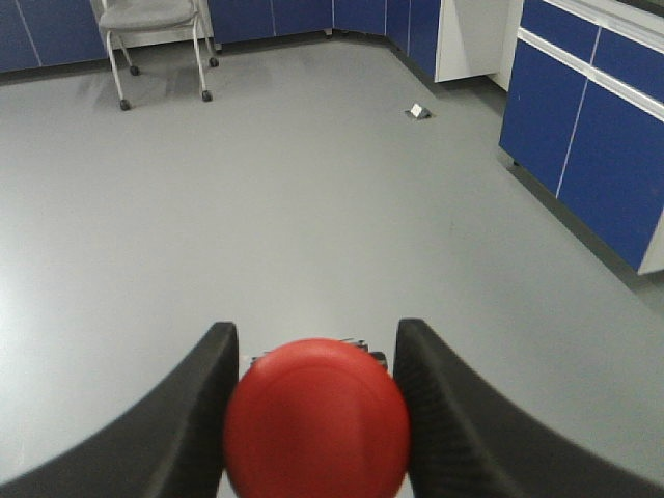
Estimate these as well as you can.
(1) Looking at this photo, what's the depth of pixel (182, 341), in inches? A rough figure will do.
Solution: 57 inches
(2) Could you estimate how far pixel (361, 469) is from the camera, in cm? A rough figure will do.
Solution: 6 centimetres
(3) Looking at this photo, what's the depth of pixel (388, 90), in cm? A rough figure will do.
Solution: 271 centimetres
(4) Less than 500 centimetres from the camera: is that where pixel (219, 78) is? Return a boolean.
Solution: True
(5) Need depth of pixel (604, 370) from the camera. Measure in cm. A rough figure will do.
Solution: 128 centimetres
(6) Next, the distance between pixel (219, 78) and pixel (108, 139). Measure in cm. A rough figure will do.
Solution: 82 centimetres
